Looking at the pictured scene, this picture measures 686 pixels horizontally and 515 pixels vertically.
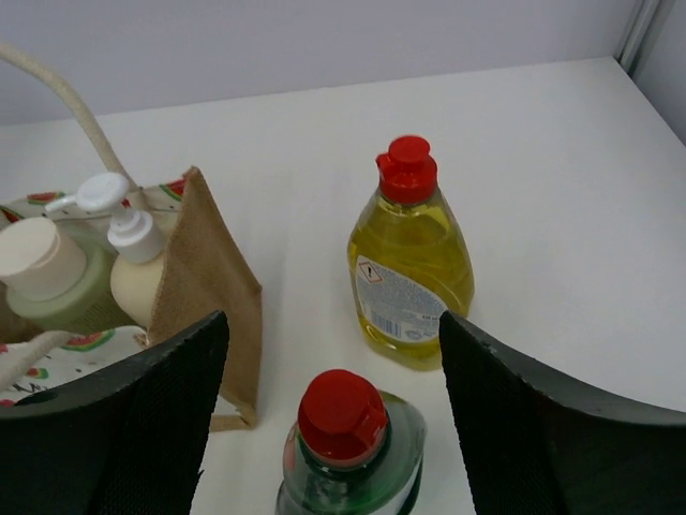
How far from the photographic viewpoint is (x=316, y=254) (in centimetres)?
43.4

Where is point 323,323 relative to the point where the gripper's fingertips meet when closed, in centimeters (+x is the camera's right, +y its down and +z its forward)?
(-1.4, 3.7, 23.5)

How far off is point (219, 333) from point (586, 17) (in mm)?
648

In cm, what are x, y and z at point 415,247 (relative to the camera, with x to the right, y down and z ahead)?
(4.0, -0.8, 23.5)

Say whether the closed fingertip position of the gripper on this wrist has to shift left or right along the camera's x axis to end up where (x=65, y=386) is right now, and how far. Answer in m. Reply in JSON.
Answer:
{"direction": "left", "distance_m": 0.051}

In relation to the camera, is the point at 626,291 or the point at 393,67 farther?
the point at 393,67

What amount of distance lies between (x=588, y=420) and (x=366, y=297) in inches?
9.49

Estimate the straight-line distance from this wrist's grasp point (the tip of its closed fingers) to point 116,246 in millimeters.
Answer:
184

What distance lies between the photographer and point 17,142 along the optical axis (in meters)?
0.64

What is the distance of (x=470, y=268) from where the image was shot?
261mm

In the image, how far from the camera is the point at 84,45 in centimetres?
56.6

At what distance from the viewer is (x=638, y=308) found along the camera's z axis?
14.03 inches

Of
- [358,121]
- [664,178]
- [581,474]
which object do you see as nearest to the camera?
[581,474]

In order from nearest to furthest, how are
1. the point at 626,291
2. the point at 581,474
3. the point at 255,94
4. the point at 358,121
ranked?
1. the point at 581,474
2. the point at 626,291
3. the point at 358,121
4. the point at 255,94

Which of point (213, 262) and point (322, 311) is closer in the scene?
point (213, 262)

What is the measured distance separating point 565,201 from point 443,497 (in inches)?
12.48

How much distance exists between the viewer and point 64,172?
0.58 meters

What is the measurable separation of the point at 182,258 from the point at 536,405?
23.8 centimetres

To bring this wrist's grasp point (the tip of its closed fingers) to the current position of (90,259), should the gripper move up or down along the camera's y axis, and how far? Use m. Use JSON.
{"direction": "up", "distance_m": 0.022}

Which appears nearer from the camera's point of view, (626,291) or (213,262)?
(213,262)

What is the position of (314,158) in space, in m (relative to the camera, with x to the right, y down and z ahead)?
(-0.036, -0.129, 0.527)

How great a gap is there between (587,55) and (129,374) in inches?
27.88

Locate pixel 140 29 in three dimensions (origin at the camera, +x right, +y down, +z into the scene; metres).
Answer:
(-0.268, -0.306, 0.550)

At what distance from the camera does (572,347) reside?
1.126 feet

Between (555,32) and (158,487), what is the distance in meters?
0.68

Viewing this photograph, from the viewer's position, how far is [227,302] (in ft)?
1.05

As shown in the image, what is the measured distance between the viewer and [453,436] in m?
0.31
